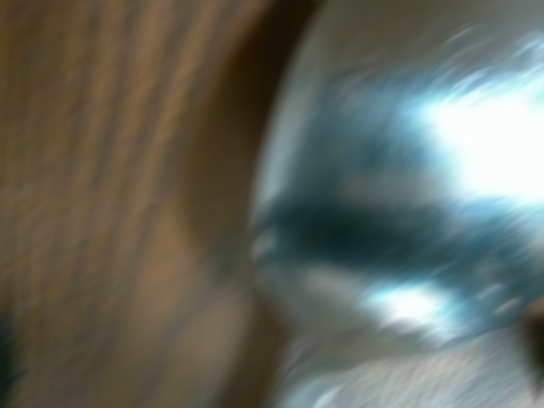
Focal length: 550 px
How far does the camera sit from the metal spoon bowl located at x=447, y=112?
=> Somewhere near 2.5 in.
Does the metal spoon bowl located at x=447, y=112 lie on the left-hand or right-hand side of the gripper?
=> I'm going with right.
